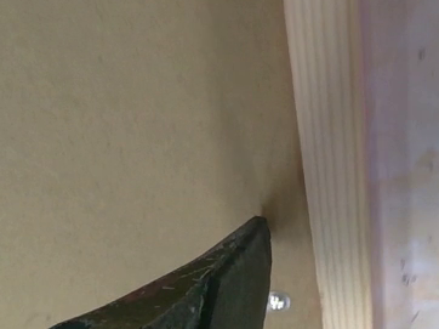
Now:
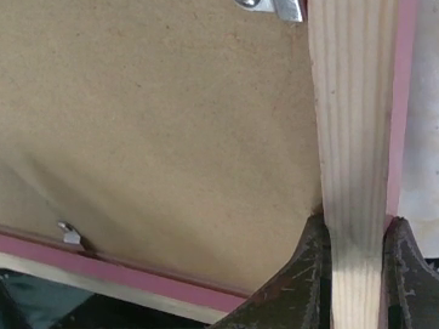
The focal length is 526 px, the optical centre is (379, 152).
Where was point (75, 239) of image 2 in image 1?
out of view
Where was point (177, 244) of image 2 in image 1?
out of view
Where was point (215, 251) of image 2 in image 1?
out of view
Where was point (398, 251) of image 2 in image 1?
on the gripper
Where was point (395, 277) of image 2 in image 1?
on the gripper
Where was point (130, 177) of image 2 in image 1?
out of view
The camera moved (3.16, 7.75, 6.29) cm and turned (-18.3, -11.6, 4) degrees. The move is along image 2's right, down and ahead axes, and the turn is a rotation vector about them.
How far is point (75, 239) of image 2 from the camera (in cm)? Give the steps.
In image 1: out of view, so can't triangulate
Depth by eye ~ 24.4 cm
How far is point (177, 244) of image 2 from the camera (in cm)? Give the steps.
In image 1: out of view, so can't triangulate
Depth by eye ~ 21.8 cm
